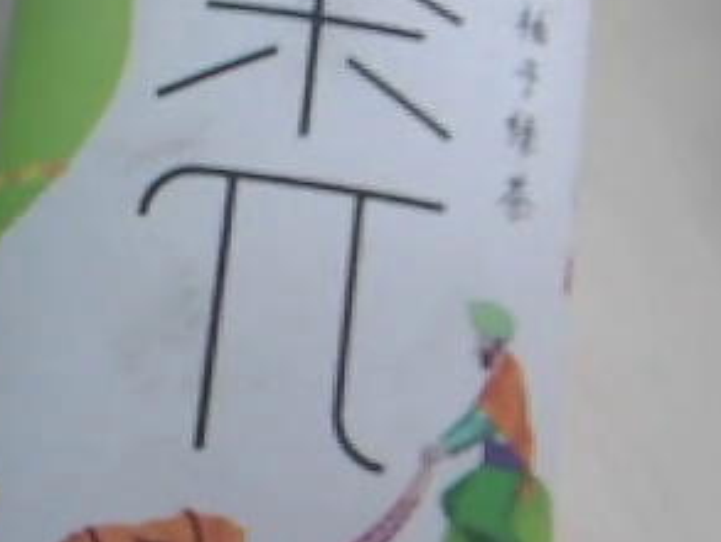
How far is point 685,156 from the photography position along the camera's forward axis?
0.627 ft

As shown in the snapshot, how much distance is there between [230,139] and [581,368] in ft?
0.284

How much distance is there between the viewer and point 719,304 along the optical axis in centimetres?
18.6

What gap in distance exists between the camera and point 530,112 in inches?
4.68

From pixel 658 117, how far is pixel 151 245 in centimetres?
10.9

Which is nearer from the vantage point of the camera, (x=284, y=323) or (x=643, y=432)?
(x=284, y=323)

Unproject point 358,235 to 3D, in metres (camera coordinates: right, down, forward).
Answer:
(0.000, -0.003, 0.108)

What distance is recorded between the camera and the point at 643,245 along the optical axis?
18.6 centimetres

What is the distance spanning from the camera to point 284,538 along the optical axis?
9.9 cm

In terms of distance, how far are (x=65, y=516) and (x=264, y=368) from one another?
2.1cm

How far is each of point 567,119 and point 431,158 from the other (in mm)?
19

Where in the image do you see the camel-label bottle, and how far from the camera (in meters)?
[266,294], 0.105 meters

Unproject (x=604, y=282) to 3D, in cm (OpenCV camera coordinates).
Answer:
(3.5, 0.2, 18.3)

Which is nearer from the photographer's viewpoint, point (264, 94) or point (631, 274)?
point (264, 94)

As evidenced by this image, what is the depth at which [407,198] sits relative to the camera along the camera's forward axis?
110 millimetres

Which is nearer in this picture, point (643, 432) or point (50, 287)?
point (50, 287)

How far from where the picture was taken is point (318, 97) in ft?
0.362

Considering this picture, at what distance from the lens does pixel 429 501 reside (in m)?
0.104
